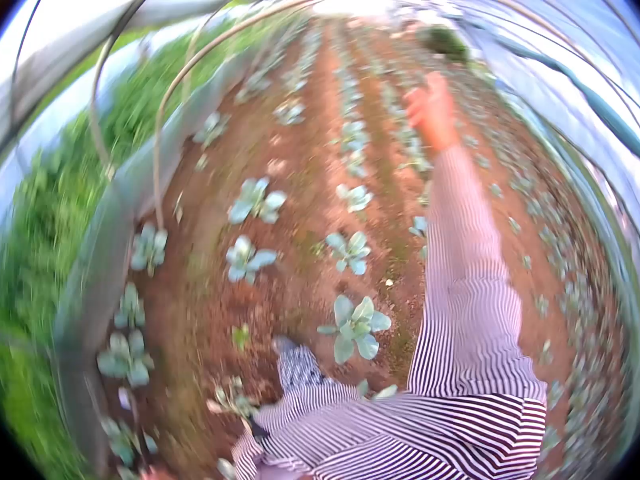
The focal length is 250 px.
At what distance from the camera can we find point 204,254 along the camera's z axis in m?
1.397

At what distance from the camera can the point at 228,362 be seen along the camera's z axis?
42.55 inches

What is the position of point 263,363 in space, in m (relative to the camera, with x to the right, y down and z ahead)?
(-0.293, 0.643, 1.136)

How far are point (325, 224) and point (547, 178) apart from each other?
3.432m

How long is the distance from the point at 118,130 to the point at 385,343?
2.211 m

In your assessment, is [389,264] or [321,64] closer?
[389,264]

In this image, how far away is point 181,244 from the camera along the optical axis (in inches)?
53.46

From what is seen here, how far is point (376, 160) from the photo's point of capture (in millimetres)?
2085

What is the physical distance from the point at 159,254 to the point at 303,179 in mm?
1146

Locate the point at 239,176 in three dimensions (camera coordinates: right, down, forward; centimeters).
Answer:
(-60.4, -47.0, 172.8)

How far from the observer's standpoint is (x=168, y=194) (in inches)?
55.92

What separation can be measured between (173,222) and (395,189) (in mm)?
1679

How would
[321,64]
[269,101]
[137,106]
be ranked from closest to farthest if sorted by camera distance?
[137,106], [269,101], [321,64]

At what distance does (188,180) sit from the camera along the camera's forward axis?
1.546 m

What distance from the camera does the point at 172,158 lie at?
1398mm

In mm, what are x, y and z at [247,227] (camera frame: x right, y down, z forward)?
(-466, -79, 1519)

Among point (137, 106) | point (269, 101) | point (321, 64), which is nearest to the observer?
point (137, 106)

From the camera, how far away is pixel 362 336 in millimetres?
1147

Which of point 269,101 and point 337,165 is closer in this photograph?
point 337,165

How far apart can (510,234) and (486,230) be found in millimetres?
2034

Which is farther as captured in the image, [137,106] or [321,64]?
[321,64]

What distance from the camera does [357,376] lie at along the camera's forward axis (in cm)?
117.4

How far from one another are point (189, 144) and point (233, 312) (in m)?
1.296
